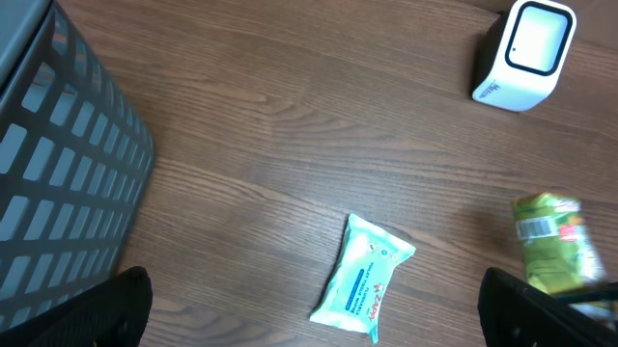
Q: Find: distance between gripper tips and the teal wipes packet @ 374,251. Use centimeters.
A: About 29.3 centimetres.
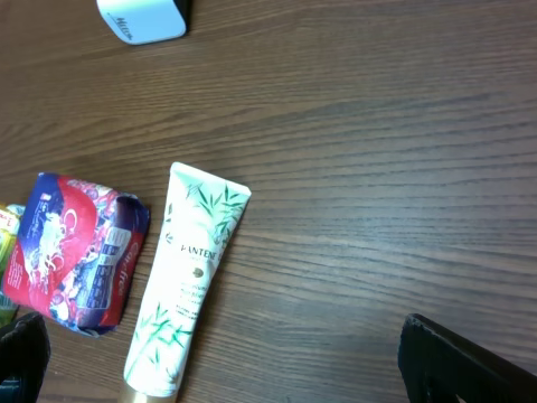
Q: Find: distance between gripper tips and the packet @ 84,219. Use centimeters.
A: About 25.5 centimetres.
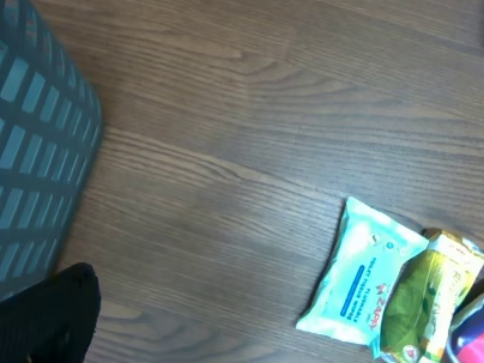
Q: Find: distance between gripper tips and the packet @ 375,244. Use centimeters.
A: About 29.4 centimetres.
